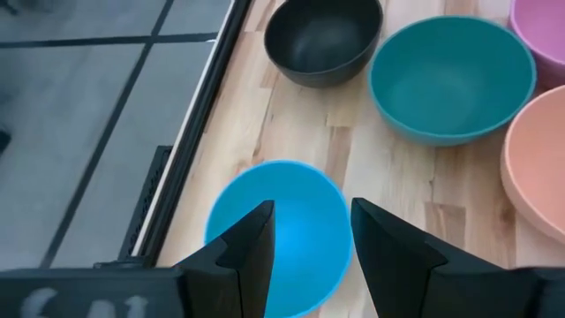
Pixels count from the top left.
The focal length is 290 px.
in-plane offset from the gripper axis to the blue plastic bowl near (312, 230): Right 21 millimeters / down 128 millimeters
in-plane offset from the gripper axis to the black bowl near (322, 32): Right 43 millimeters / up 91 millimeters
fingertip-to-orange bowl near (532, 162) lateral offset: Right 248 millimeters
gripper tip distance to the pink bowl near (536, 14): 408 millimeters
remaining fingertip advance to the black bowl near (322, 32): 357 millimeters
